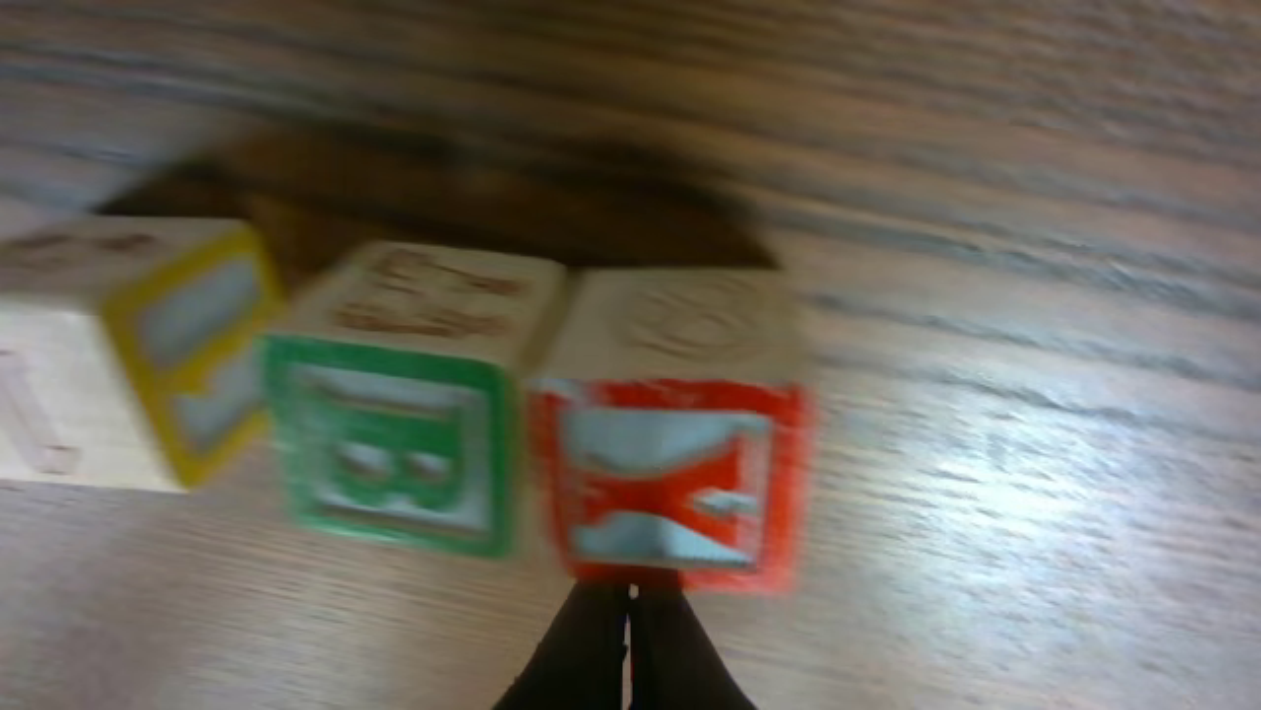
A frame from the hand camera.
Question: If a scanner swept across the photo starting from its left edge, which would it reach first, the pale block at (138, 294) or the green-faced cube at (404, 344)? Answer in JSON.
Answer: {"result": "the pale block"}

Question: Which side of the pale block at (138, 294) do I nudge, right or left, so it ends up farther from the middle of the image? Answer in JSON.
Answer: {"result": "right"}

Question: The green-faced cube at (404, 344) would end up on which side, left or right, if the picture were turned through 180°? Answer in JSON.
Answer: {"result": "right"}

